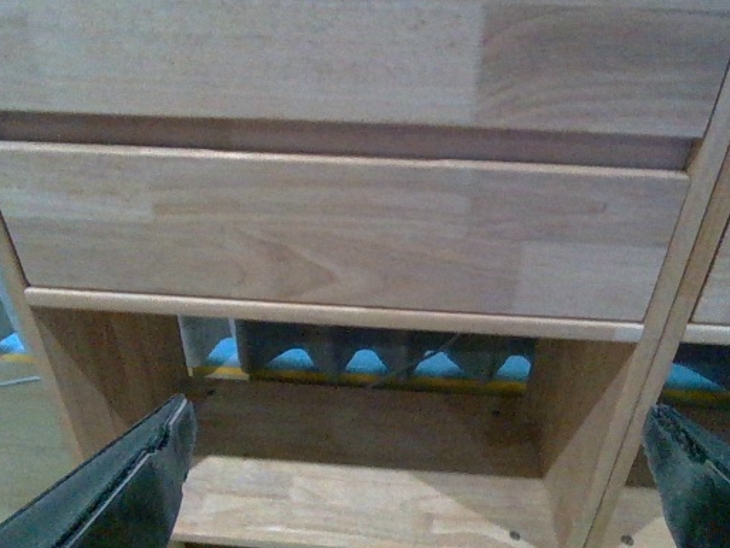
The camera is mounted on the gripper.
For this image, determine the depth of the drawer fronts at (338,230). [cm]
42.4

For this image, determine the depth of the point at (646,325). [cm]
44.5

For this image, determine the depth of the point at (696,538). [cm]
8.5

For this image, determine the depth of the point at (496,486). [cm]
74.3

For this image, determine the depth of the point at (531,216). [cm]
40.5

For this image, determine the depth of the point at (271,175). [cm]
40.4

